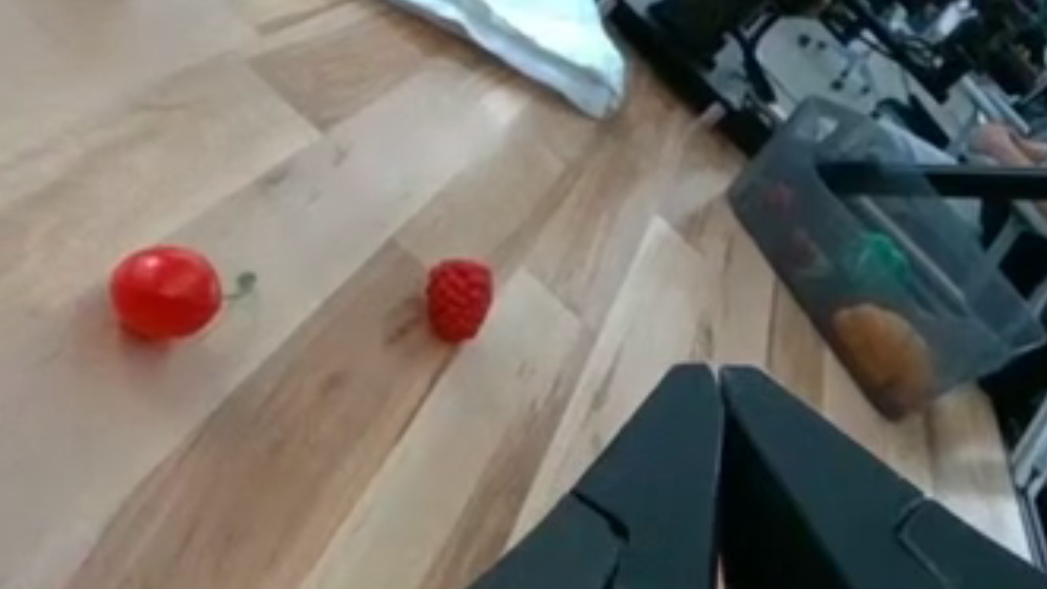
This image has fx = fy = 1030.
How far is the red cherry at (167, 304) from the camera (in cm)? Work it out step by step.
Physical size ≈ 2.3 cm
Edges: (167, 245), (167, 337)
Size in pixels = 337 - 245 = 92 px
Depth = focal length * physical size / size in pixels = 1030 * 2.3 / 92 = 25.8 cm
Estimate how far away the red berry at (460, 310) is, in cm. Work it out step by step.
Physical size ≈ 2.7 cm
Edges: (460, 261), (460, 340)
Size in pixels = 340 - 261 = 79 px
Depth = focal length * physical size / size in pixels = 1030 * 2.7 / 79 = 35.2 cm
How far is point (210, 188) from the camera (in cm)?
31.6
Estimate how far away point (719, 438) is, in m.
0.087
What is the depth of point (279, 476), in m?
0.262
